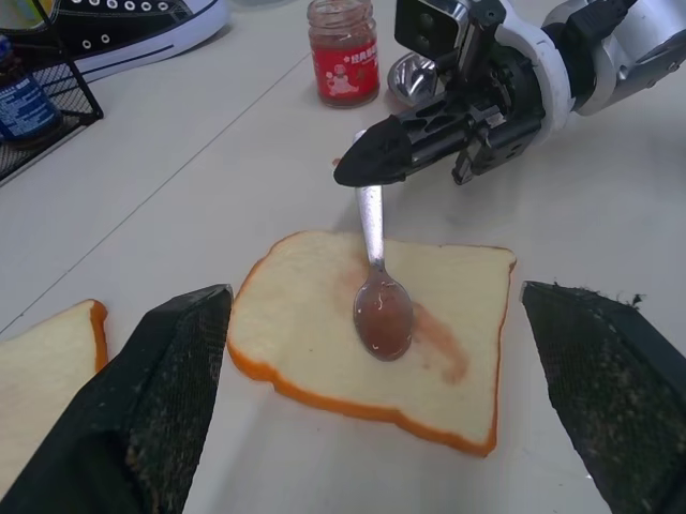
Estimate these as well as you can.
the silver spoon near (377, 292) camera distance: 21.8 centimeters.
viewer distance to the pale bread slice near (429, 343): 20.6 centimeters.
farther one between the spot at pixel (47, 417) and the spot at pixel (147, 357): The spot at pixel (47, 417).
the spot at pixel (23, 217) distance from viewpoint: 33.4 centimeters.
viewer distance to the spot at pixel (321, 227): 28.0 centimeters.
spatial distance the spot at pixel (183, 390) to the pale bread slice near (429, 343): 15.2 centimeters.
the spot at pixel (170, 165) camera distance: 35.9 centimeters.
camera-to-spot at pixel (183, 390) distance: 7.2 centimeters.
